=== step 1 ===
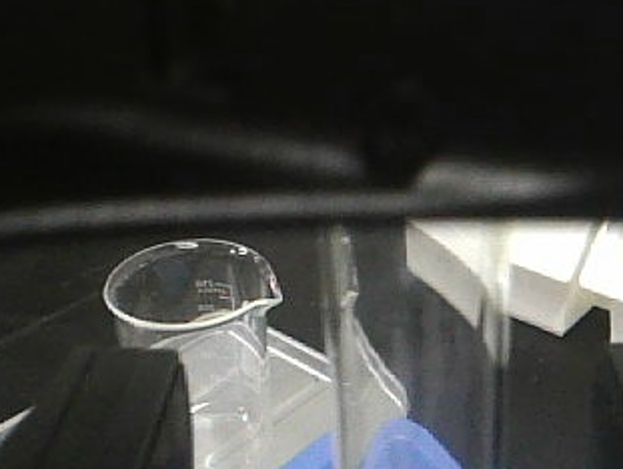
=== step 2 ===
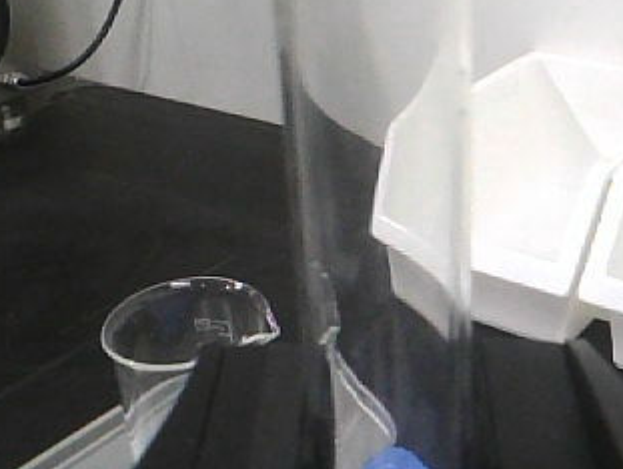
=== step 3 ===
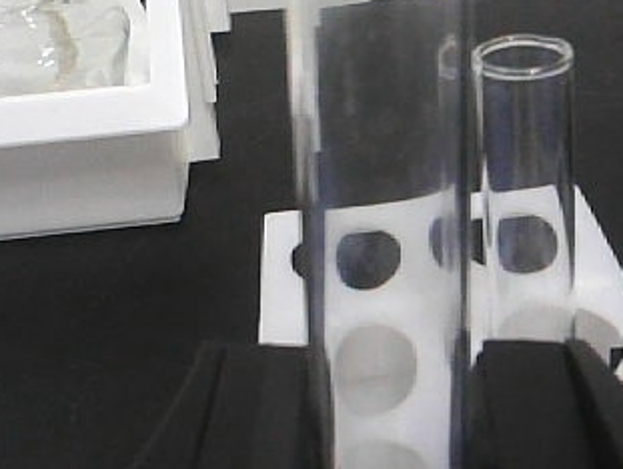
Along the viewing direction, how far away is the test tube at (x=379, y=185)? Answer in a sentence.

I'd say 9.5 cm.

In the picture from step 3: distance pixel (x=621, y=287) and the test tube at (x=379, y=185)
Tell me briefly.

Looks like 25.3 cm.

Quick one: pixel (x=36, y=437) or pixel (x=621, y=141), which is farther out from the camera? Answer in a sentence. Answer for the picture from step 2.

The more distant is pixel (x=621, y=141).

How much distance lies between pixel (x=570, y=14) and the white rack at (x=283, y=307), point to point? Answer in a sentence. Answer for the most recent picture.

That's roughly 27.5 cm.

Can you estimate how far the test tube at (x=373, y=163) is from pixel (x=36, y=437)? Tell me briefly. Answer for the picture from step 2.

About 53.5 cm, straight-line.

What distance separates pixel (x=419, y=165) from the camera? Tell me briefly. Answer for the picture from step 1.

6.4 cm or so.

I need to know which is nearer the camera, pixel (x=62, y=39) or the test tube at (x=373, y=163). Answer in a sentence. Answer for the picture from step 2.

It looks like the test tube at (x=373, y=163) is nearer.

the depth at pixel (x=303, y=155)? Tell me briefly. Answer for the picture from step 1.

6.4 cm, roughly.

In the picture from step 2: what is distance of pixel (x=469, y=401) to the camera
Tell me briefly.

Looks like 9.8 cm.

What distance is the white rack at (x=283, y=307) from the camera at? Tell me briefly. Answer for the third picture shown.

Roughly 34.1 cm.

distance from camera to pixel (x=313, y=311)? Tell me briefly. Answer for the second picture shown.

Maybe 10.4 cm.

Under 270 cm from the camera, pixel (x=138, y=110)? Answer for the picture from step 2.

Yes

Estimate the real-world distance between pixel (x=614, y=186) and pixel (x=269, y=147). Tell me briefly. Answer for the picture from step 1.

2.3 cm or so.

